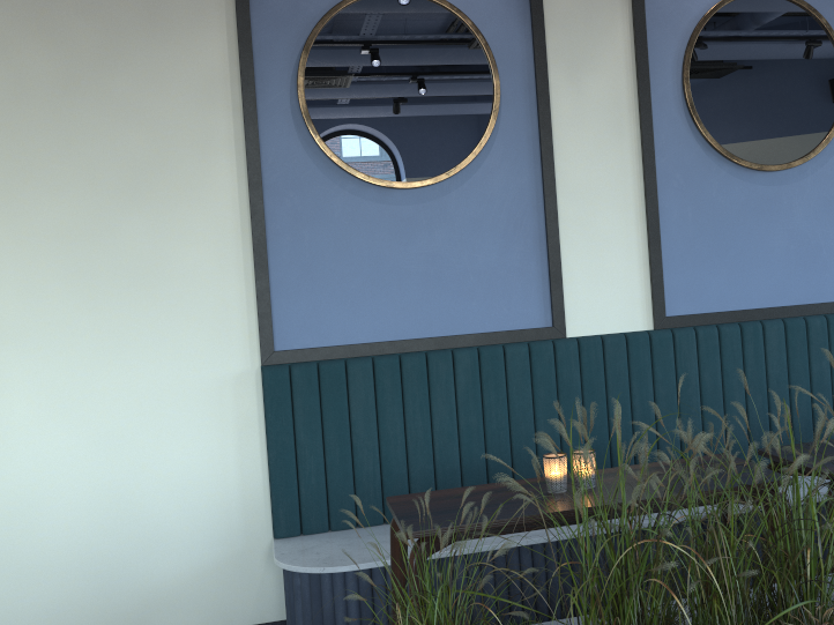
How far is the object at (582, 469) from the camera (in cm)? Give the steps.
Edge pixels: (583, 448), (585, 489)
Actual size ≈ 13.1 cm
Size in pixels = sqrt((585 - 583)^2 + (489 - 448)^2) = 41 px
Focal length ≈ 1020 px
Distance = focal length * actual size / size in pixels = 1020 * 13.1 / 41 = 325.9 cm
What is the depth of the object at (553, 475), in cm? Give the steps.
Edge pixels: (553, 453), (557, 493)
Actual size ≈ 13.0 cm
Size in pixels = sqrt((557 - 553)^2 + (493 - 453)^2) = 40 px
Distance = focal length * actual size / size in pixels = 1020 * 13.0 / 40 = 331.5 cm
